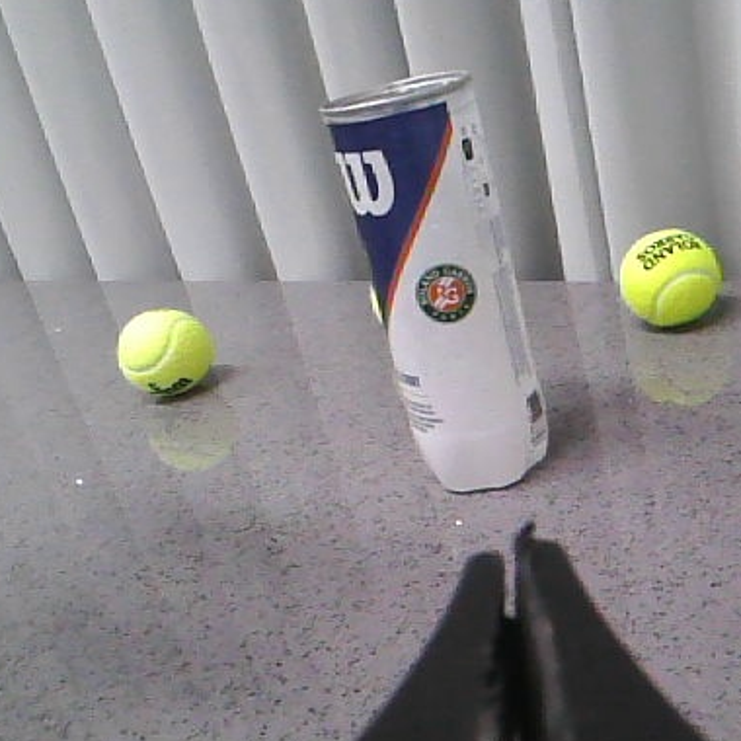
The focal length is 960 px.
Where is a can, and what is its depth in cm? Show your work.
Pixel: (443, 291)
Endpoints: (377, 304), (514, 266)
Span in the image = √((514 - 377)² + (304 - 266)²) = 142 px
Actual span ≈ 6.9 cm
Distance from the camera = focal length · actual span / span in the image = 960 · 6.9 / 142 = 46.6 cm
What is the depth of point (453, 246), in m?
0.443
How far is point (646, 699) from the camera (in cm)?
8.0
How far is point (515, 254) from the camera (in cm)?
83.1
